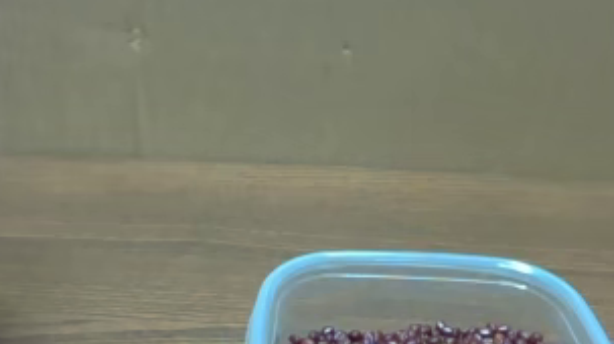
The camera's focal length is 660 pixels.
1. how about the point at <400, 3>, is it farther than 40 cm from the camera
yes
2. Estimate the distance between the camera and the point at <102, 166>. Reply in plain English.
Maybe 62.0 cm.
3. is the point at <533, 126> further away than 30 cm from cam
yes
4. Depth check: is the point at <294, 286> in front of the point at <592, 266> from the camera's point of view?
yes
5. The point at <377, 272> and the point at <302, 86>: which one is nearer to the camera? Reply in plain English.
It's the point at <377, 272>.
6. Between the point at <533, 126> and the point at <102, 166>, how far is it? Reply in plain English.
Looks like 40.8 cm.
